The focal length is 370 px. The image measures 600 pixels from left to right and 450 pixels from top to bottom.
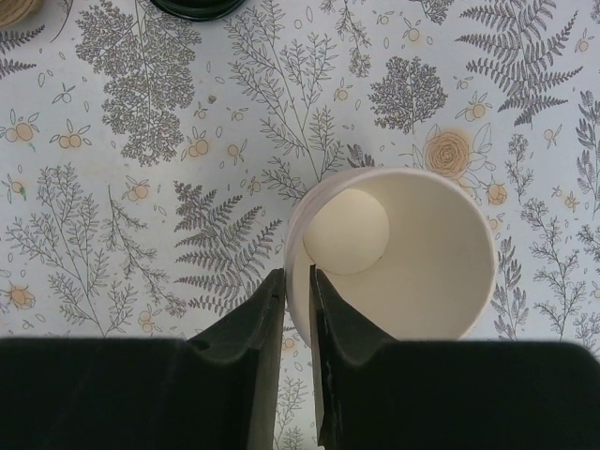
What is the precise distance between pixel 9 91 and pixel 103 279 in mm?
157

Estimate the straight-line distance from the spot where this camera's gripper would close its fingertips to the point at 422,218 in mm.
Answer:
83

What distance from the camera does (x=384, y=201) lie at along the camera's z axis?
9.26 inches

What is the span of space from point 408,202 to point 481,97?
164 millimetres

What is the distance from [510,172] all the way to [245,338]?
0.312 meters

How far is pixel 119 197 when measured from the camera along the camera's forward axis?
11.45 inches

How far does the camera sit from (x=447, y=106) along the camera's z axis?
29.9 cm

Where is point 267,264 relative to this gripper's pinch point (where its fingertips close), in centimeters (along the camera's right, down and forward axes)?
(-2.6, 1.1, 16.2)

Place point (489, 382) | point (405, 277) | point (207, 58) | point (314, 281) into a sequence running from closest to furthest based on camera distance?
point (489, 382), point (314, 281), point (405, 277), point (207, 58)

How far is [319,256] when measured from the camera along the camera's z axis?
0.851 feet

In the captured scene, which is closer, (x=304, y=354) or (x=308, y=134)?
(x=308, y=134)

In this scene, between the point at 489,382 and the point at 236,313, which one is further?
the point at 236,313

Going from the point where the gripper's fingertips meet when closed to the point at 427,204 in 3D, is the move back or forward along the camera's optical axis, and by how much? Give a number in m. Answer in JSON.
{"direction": "forward", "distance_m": 0.030}

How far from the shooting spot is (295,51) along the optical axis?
0.282 metres

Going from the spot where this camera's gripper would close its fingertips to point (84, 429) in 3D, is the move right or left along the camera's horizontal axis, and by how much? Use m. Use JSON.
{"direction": "left", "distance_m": 0.016}

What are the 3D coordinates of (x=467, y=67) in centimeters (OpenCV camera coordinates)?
(13.5, -13.1, 29.5)

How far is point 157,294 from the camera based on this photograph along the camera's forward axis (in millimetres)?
308

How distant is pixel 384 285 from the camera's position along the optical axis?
223mm

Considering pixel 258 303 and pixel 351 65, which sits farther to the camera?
pixel 351 65

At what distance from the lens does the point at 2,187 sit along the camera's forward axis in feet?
0.926

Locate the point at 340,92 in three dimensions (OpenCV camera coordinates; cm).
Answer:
(3.2, -10.8, 29.0)

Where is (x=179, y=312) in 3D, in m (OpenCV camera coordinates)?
(-0.103, 0.071, 0.312)

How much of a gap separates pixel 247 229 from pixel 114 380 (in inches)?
10.77

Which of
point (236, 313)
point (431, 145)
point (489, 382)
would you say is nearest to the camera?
point (489, 382)

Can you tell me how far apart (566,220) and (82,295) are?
42.5 centimetres

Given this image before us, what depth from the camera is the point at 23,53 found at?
0.875 feet

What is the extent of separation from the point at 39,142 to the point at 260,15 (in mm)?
194
